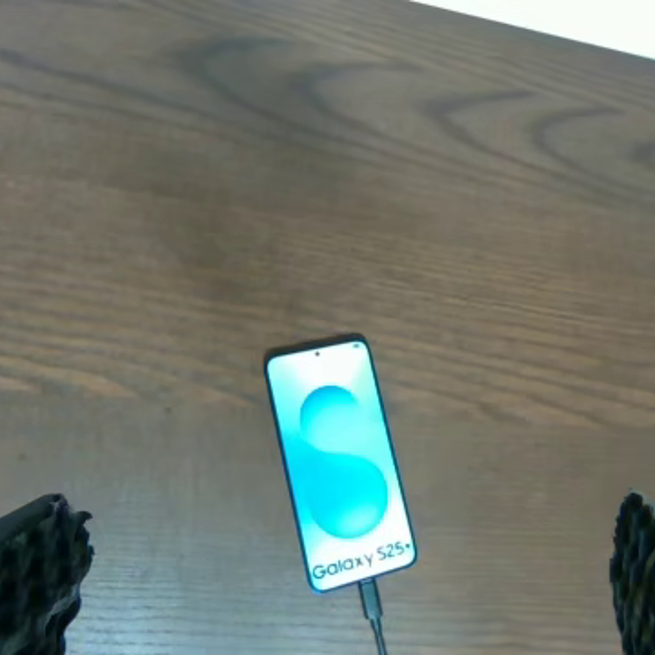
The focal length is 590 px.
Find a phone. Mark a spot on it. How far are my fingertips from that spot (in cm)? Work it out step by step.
Where the fingertips would meet: at (350, 537), depth ≈ 9.5 cm
Phone: at (357, 539), depth ≈ 38.9 cm
Forward = object depth − fingertip depth = 38.9 − 9.5 = 29.4 cm
Right of the fingertips ≈ 0.2 cm
Down from the fingertips ≈ 10.5 cm
Distance = √(forward² + right² + down²) = √(29.4² + 0.2² + 10.5²) = 31.2 cm
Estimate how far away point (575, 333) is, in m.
0.474
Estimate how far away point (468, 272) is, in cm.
46.1
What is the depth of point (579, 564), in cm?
43.4
